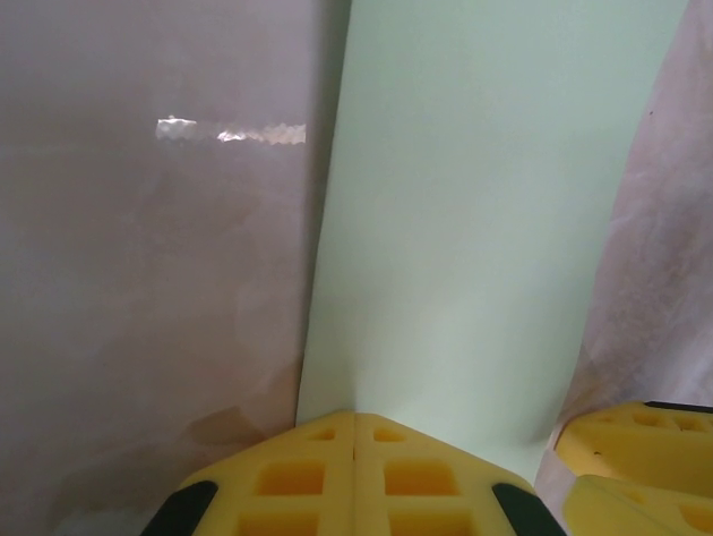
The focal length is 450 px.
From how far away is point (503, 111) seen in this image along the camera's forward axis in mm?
87

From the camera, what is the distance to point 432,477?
0.235 ft

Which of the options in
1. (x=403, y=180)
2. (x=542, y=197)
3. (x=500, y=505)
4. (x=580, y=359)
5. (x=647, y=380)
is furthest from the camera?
(x=647, y=380)

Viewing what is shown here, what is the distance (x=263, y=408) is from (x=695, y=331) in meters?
0.21

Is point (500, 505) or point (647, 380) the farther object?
point (647, 380)

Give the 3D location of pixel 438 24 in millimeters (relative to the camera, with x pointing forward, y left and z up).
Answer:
(72, -13, 39)

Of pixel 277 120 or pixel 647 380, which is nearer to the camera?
pixel 277 120

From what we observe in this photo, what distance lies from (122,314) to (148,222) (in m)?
0.01

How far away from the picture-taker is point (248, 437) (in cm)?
8.0

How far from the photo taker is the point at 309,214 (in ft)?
0.24

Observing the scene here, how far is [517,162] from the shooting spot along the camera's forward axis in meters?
0.09

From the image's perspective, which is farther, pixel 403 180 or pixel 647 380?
pixel 647 380

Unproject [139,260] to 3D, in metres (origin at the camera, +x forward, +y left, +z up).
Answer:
(0.060, 0.029, 0.001)

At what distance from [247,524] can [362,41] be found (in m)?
0.07

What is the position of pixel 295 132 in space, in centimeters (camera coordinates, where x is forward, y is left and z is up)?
(6.6, 0.9, 2.0)

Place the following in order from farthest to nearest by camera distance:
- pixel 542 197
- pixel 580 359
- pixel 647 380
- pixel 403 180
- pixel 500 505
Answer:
pixel 647 380 > pixel 580 359 > pixel 542 197 > pixel 403 180 > pixel 500 505

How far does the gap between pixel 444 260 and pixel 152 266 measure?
0.180 ft

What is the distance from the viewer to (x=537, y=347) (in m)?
0.12

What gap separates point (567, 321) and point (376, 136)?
0.09m

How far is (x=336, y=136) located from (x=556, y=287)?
0.08 metres

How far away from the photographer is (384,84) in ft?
0.23

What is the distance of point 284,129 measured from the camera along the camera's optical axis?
6.5 cm

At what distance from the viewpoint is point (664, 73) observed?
11.7cm
